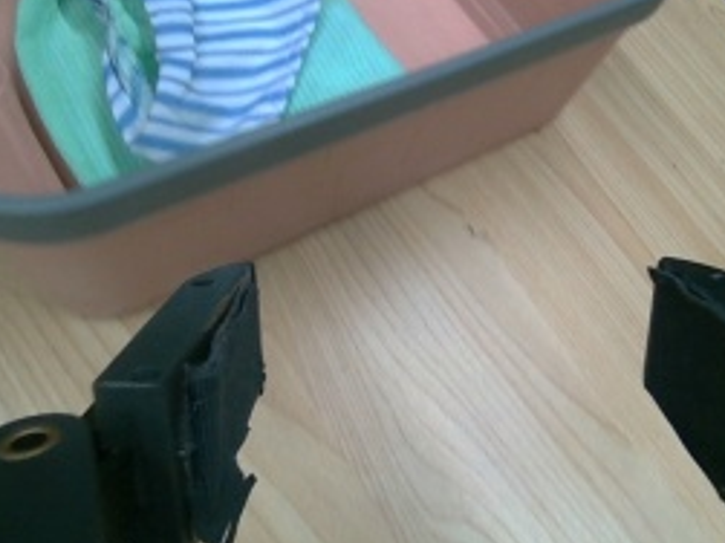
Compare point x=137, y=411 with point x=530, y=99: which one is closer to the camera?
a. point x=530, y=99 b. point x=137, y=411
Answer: b.
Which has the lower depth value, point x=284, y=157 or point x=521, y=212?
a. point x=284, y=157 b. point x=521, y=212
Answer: a.
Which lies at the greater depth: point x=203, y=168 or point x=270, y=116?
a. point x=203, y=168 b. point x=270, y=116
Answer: b.
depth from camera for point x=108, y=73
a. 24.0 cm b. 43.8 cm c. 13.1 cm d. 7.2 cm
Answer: a.
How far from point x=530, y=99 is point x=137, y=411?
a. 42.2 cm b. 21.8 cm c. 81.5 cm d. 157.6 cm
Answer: b.
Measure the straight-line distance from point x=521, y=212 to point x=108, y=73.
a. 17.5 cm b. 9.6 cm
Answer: a.
